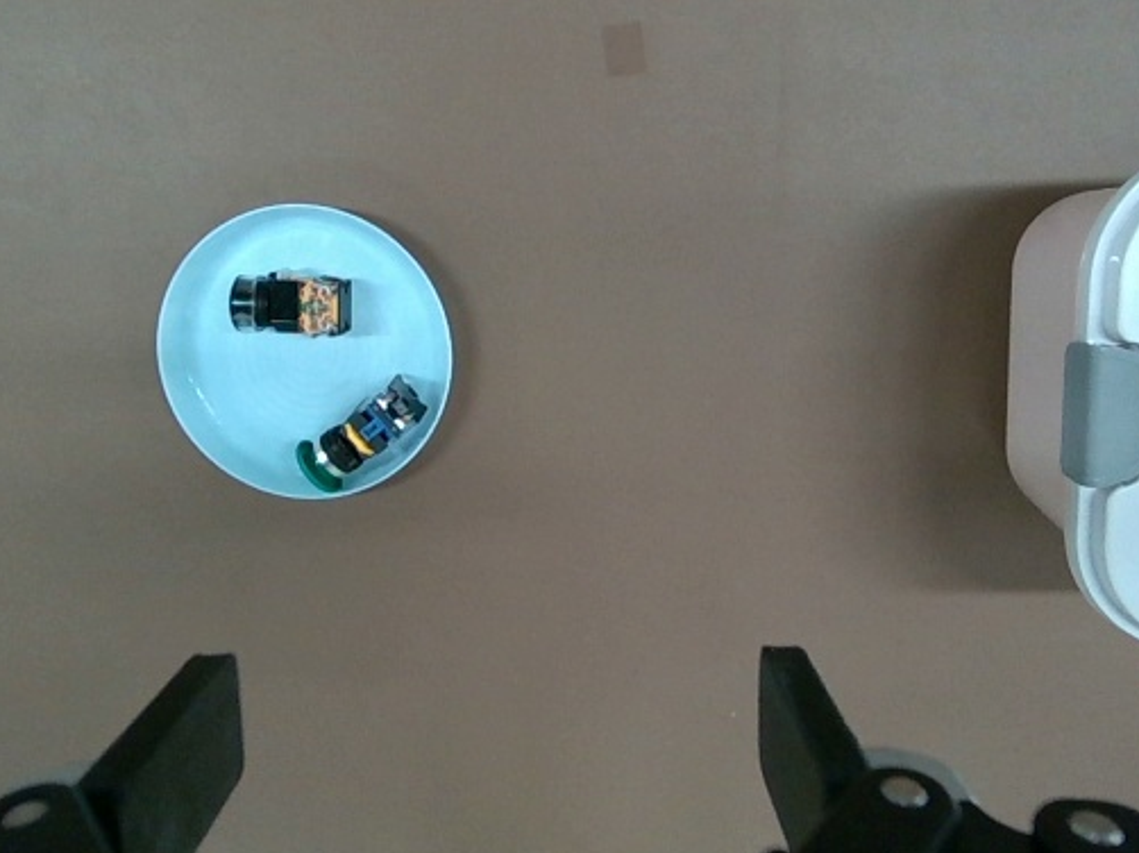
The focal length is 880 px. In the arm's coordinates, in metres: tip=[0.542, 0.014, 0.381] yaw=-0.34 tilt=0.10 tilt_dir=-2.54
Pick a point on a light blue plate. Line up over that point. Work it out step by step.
Light blue plate: pixel (248, 393)
Going straight down, the gripper lands at: (579, 331)
Offset right in the image: about -0.212 m
Offset up in the image: about -0.039 m
Image right, in the arm's axes = (cos(yaw), sin(yaw)) = (cos(-0.34), sin(-0.34)) = (0.943, -0.333)
Image up, in the arm's axes = (-sin(yaw), cos(yaw)) = (0.333, 0.943)
Move = offset right * image right + offset up * image up = -0.212 * (0.943, -0.333) + (-0.039) * (0.333, 0.943) = (-0.213, 0.034) m
Goal = tip + move = (0.542, 0.014) + (-0.213, 0.034) = (0.329, 0.048) m
Length of the move = sqrt((-0.213)^2 + 0.034^2) = 0.216 m
Lined up already (within 0.02 m)? 0.216 >= 0.02, so no
